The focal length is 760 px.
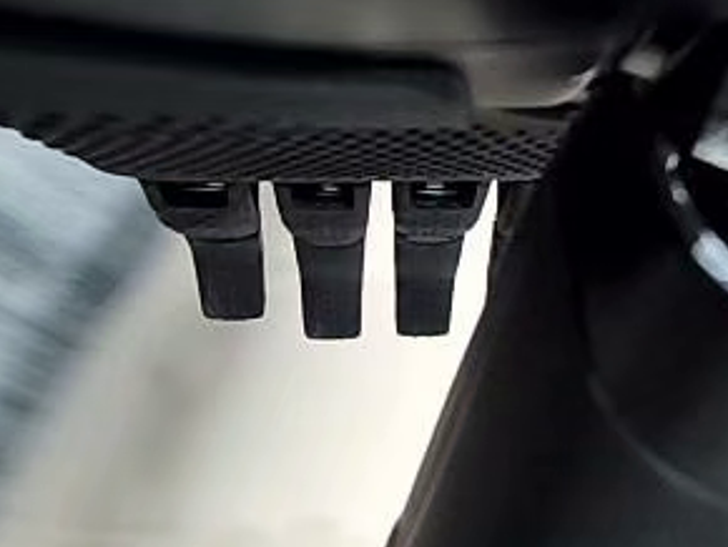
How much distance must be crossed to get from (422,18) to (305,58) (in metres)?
0.011

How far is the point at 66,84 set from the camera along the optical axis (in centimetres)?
6.8

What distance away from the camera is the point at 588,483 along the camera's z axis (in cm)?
6.8

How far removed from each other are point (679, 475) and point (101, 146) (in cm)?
6.6

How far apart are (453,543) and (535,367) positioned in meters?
0.024

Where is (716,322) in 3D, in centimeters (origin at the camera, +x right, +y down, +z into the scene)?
(2.8, 0.4, 5.8)

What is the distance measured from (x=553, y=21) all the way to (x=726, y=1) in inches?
0.51

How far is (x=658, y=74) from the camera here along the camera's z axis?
2.53 inches

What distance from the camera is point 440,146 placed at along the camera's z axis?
83 mm

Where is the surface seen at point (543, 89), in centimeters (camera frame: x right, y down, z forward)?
(1.7, -1.7, 7.0)

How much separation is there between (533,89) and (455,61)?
0.010 metres

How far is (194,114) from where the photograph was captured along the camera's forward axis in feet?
0.236

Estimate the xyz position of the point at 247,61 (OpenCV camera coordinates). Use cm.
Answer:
(-1.0, -1.8, 6.5)

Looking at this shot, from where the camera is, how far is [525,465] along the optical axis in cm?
7.2

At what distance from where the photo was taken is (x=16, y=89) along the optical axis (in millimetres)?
68

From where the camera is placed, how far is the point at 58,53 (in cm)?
6.5

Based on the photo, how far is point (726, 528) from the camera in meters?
0.062
